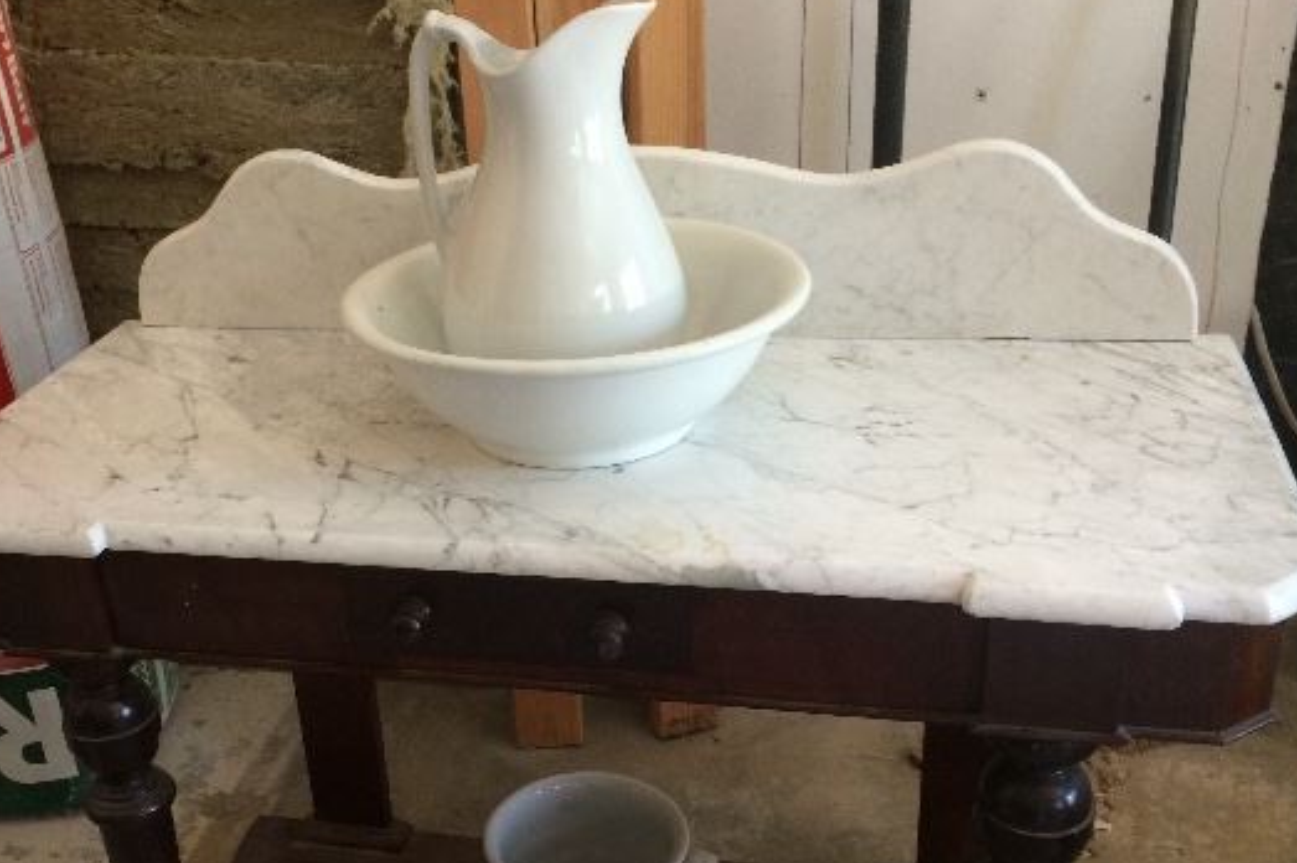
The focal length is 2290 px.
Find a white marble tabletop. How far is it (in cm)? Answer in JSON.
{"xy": [717, 504], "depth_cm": 176.8}
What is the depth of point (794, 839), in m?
2.582
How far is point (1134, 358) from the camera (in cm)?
195.5
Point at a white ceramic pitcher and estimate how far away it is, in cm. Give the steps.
Position in the image: (549, 197)
Edges: (531, 50), (569, 355)
Size in the image = √((569 - 531)² + (355 - 50)²) = 307 px
Actual size ≈ 24.0 cm
Distance = focal length · actual size / size in the image = 2290 · 24.0 / 307 = 179.0 cm
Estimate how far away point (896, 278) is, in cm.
201.0
